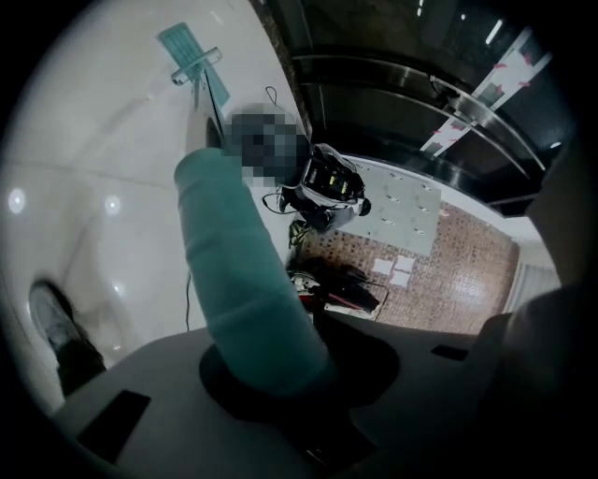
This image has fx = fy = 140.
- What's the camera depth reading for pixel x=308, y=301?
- About 1.76 metres from the camera.
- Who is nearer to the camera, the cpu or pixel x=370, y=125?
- I can't see the cpu here.
